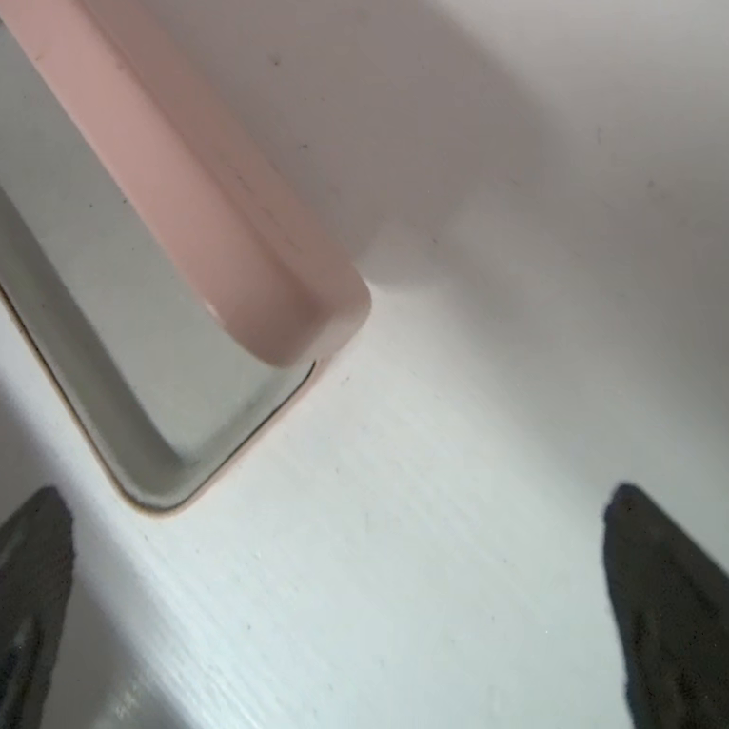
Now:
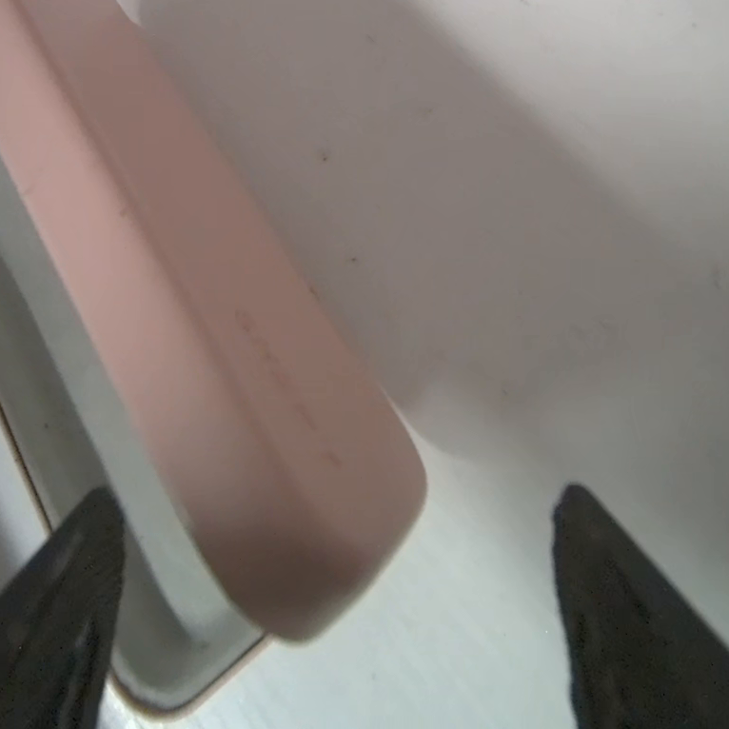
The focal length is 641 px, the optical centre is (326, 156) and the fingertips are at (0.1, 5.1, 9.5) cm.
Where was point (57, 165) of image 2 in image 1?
[67, 31]
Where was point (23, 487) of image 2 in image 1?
[31, 358]
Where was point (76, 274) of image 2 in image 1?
[90, 113]
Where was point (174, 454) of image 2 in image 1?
[194, 255]
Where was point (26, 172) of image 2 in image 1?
[36, 43]
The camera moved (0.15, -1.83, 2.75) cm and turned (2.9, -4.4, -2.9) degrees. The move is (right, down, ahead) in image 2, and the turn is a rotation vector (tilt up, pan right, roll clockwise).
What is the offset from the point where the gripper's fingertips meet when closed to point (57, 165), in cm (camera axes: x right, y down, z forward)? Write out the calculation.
In image 1: (67, 31)
Lens distortion: small, but non-square pixels can throw off triangulation
Depth by eye ≈ 9.3 cm
Right of the camera = (x - centre x) · depth / focal length = (57 - 326) · 9.3 / 641 = -3.9 cm
Down from the camera = (y - centre y) · depth / focal length = (165 - 156) · 9.3 / 641 = 0.1 cm
From the fingertips = (right, down, depth) - fingertips = (-3.9, 0.1, 9.3) - (0.1, 5.1, 9.5) = (-4.0, -5.0, -0.2) cm
Would closing now pinch that exact spot? no
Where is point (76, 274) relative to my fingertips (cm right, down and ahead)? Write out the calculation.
In image 1: (90, 113)
Lens distortion: small
Without the rotation = (90, 113) rotated by (-2.9, 4.4, 2.9) degrees = (147, 136)
Parallax in y = 136 - 274 = -138 px
Pixels from centre = 136 - 156 = -20 px
Depth = (focal length · move down - pixels from centre · move ahead) / parallax = (641 · (-1.83) - (-20) · 2.75) / (-138) = (-1173.03 - (-55)) / (-138) = -1118.03 / (-138) = 8.1 cm
Right of the camera = (x - centre x) · depth / focal length = (76 - 326) · 8.1 / 641 = -3.2 cm
Down from the camera = (y - centre y) · depth / focal length = (274 - 156) · 8.1 / 641 = 1.5 cm
From the fingertips = (right, down, depth) - fingertips = (-3.2, 1.5, 8.1) - (0.1, 5.1, 9.5) = (-3.3, -3.6, -1.4) cm
Would closing now pinch that exact spot? no
